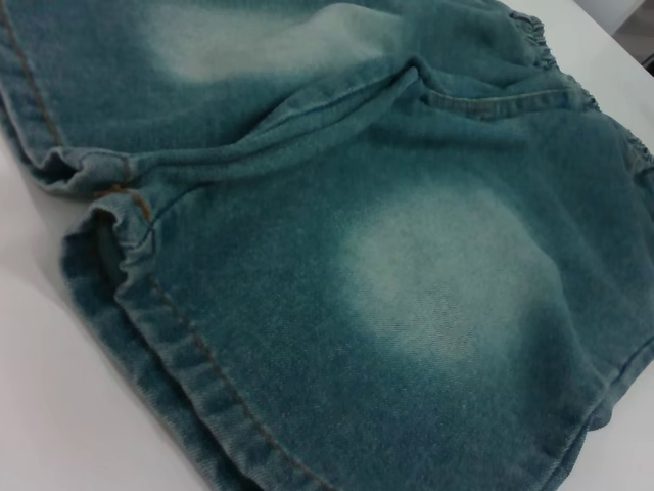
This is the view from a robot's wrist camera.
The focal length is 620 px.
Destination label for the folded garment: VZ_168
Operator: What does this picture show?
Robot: It shows a close view of faded denim shorts with a gathered waist lying on a white surface.
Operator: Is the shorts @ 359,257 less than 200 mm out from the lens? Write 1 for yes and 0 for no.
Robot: 0
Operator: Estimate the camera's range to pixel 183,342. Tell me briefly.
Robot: I'd say 211 mm.
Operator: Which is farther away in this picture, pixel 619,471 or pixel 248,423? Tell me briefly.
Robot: I'd go with pixel 619,471.
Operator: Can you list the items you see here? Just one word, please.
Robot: Shorts
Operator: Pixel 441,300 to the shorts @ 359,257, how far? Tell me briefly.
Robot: The distance is about 46 mm.
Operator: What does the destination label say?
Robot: VZ_168
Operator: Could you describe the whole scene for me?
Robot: A pair of blue-green denim shorts lies on a smooth white surface. Each leg has a faded, lighter patch, and there is brownish stitching along the hems. The gathered waistband is toward the upper right, and a small dark area shows in the top right corner.
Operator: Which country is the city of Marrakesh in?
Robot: Morocco
